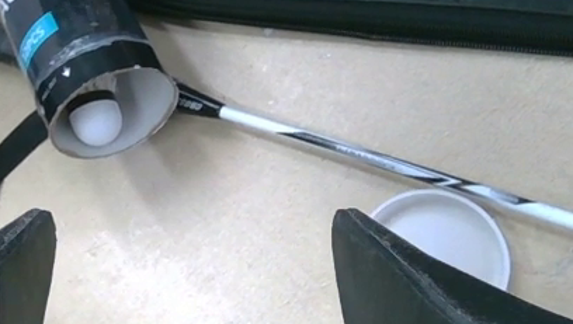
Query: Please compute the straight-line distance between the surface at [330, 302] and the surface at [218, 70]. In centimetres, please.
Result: 14.2 centimetres
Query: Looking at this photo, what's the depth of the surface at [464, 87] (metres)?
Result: 0.308 metres
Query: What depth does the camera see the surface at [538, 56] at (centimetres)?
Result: 30.2 centimetres
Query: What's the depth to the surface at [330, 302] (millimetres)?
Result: 305 millimetres
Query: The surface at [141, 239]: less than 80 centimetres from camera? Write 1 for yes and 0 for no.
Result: 1
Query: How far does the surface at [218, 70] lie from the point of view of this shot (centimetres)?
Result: 34.9 centimetres
